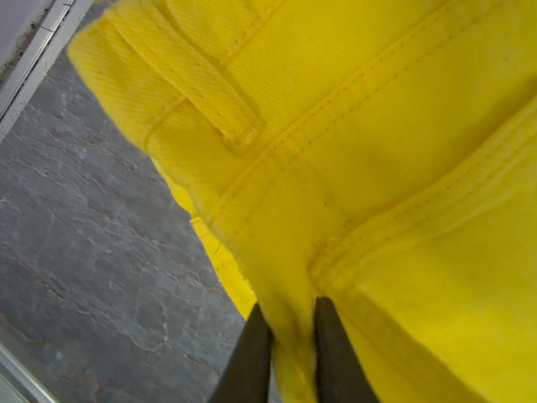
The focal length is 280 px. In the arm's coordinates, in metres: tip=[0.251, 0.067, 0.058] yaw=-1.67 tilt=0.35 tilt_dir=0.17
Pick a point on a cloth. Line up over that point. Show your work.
Cloth: pixel (392, 95)
Where the gripper would land: (284, 316)
Error right in the image ≈ 0.038 m
Error up in the image ≈ 0.072 m
Image right, in the arm's axes = (cos(yaw), sin(yaw)) = (cos(-1.67), sin(-1.67)) = (-0.099, -0.995)
Image up, in the arm's axes = (-sin(yaw), cos(yaw)) = (0.995, -0.099)
Move = error right × image right + error up × image up = 0.038 × (-0.099, -0.995) + 0.072 × (0.995, -0.099) = (0.068, -0.045) m
New position = tip + move = (0.251, 0.067) + (0.068, -0.045) = (0.319, 0.022) m
Length of the move = √(0.068² + (-0.045)²) = 0.082 m
Already lined up (within 0.02 m)? 0.082 ≥ 0.02, so no
